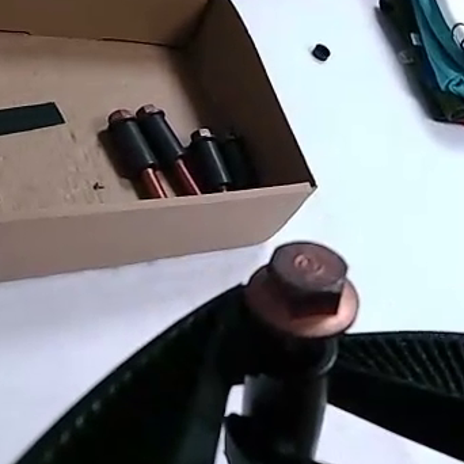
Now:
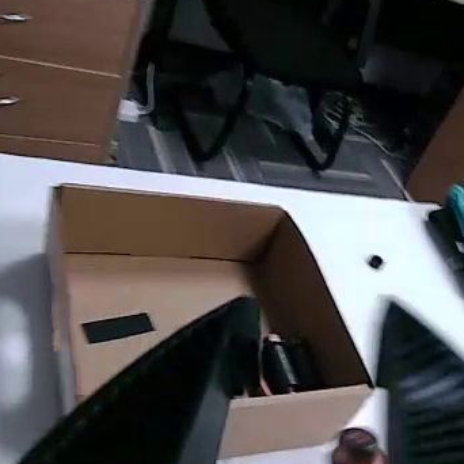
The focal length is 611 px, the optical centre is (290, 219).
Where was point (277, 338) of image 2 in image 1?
[208, 133]
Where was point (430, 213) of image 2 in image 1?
[383, 0]
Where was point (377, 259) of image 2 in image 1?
[323, 50]
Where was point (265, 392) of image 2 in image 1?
[194, 191]
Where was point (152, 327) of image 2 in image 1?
[63, 119]
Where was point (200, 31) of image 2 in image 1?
out of view
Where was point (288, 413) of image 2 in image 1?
[220, 212]
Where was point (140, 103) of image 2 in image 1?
out of view
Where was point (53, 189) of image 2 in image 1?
out of view
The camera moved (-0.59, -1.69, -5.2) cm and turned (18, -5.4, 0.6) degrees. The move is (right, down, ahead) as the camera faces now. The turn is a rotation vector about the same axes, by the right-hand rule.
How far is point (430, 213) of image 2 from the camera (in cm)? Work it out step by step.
Same point in image 1: (383, 0)
Lens distortion: small
With the camera's turn undone = (383, 0) rotated by (-18, 5.4, -0.6) degrees = (435, 198)
Shift in y = 198 - 213 = -15 px
Pixels from centre = 198 - 219 = -21 px
Depth = (focal length * move down - pixels from centre * move ahead) / shift = (611 * (-1.69) - (-21) * (-5.2)) / (-15) = (-1032.59 - 109.2) / (-15) = -1141.79 / (-15) = 76.1 cm
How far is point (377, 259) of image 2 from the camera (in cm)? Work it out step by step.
Same point in image 1: (323, 50)
Lens distortion: small
With the camera's turn undone = (323, 50) rotated by (-18, 5.4, -0.6) degrees = (379, 245)
Shift in y = 245 - 259 = -14 px
Pixels from centre = 245 - 219 = 26 px
Depth = (focal length * move down - pixels from centre * move ahead) / shift = (611 * (-1.69) - 26 * (-5.2)) / (-14) = (-1032.59 - (-135.2)) / (-14) = -897.39 / (-14) = 64.1 cm
